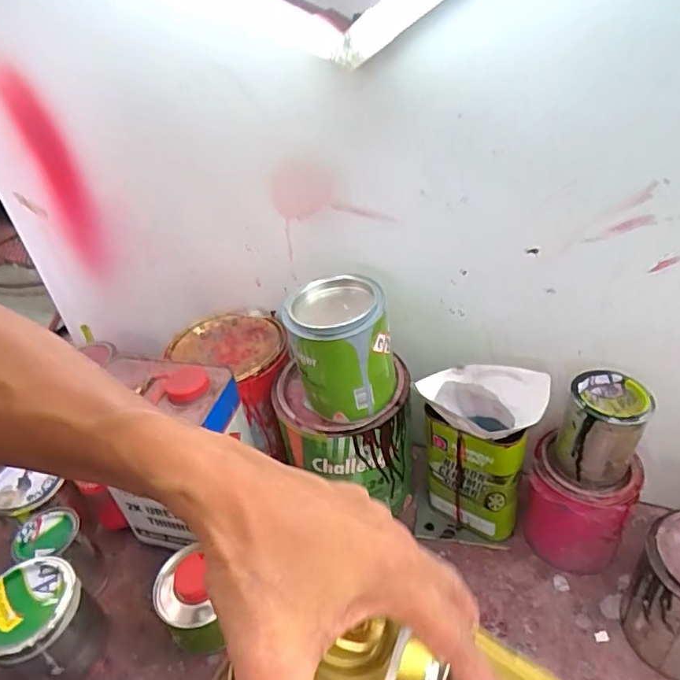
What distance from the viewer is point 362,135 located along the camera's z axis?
2.019ft

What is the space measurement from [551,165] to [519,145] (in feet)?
0.116

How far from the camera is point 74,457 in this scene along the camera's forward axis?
25.7 centimetres

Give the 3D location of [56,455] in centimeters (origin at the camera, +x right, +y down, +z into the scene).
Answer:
(-13.8, 5.6, 25.9)

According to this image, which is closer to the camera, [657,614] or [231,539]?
[231,539]

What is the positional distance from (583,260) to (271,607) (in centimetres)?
46.1

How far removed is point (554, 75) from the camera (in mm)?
446

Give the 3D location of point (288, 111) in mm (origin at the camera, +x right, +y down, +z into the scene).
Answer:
(-64, -285, 667)

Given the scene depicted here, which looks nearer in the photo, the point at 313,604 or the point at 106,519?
the point at 313,604

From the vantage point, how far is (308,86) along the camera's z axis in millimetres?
594

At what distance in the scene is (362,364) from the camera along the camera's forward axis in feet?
1.809

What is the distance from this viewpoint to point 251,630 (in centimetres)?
20.6

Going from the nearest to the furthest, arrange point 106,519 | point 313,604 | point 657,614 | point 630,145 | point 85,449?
point 313,604 < point 85,449 < point 630,145 < point 657,614 < point 106,519

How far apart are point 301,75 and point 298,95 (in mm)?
50

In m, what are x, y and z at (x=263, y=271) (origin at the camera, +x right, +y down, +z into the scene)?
(-0.109, -0.097, 0.758)

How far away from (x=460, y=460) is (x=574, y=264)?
0.247 meters

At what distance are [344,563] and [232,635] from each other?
0.052 m

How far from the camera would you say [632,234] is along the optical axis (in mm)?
501

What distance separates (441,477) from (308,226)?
355 millimetres

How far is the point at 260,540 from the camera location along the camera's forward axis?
8.89 inches

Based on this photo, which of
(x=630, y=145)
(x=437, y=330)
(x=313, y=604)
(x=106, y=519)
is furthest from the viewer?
(x=106, y=519)

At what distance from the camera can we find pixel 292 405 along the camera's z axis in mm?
644

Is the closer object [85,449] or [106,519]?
[85,449]
